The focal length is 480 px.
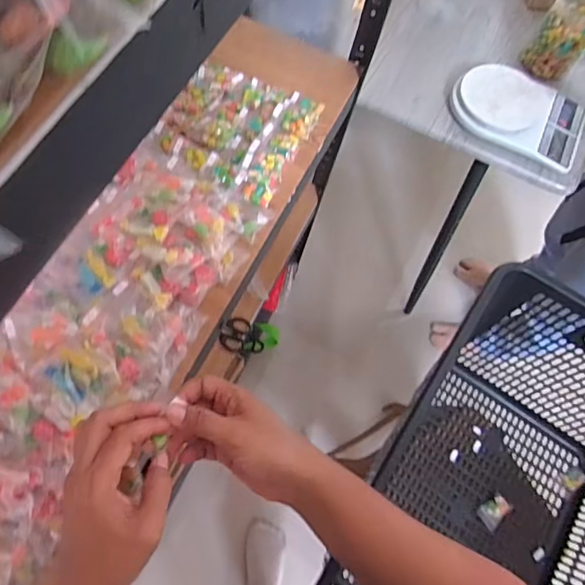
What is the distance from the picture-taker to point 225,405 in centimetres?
40.7

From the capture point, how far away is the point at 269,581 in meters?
1.157

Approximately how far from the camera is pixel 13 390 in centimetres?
46.4

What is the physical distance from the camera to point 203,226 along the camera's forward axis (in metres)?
0.563

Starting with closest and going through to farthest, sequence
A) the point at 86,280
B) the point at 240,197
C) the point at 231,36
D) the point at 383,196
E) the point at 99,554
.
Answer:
the point at 99,554
the point at 86,280
the point at 240,197
the point at 231,36
the point at 383,196

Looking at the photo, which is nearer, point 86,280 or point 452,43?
point 86,280

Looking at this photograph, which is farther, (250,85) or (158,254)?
(250,85)

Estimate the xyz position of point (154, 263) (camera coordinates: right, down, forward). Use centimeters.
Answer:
(-15.9, -3.4, 53.6)

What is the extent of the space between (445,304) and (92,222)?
1.039 metres

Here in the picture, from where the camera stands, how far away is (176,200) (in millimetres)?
567

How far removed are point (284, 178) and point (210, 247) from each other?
14.3cm

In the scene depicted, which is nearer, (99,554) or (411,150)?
(99,554)

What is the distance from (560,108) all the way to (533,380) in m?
0.445

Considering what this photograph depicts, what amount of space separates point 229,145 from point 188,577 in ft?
3.336

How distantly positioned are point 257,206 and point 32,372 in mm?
322

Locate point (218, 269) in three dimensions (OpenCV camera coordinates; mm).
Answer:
(-90, -28, 568)

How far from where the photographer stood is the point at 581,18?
2.527 feet

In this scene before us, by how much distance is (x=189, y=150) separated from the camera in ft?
1.991

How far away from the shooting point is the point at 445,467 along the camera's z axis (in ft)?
2.895

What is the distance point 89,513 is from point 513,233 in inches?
59.83

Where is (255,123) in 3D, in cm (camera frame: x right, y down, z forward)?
(-5.2, -23.3, 64.2)

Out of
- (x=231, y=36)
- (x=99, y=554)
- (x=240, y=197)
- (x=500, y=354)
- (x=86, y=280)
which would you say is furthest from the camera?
(x=500, y=354)

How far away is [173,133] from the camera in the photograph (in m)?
0.616
